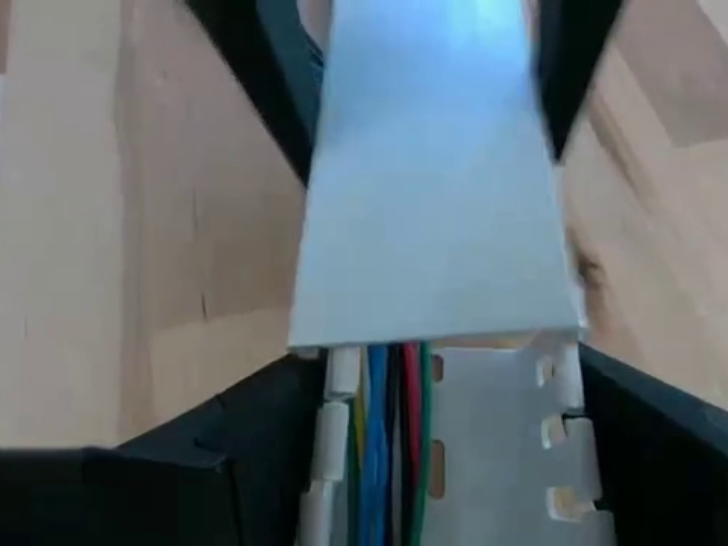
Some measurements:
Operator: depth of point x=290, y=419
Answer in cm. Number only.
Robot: 7.3
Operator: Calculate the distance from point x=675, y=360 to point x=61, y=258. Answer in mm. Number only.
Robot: 186
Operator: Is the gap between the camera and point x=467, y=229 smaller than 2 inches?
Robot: no
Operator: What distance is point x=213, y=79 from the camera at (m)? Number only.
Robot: 0.186
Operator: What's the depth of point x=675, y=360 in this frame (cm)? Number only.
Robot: 13.3
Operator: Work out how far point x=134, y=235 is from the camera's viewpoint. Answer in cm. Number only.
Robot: 15.9
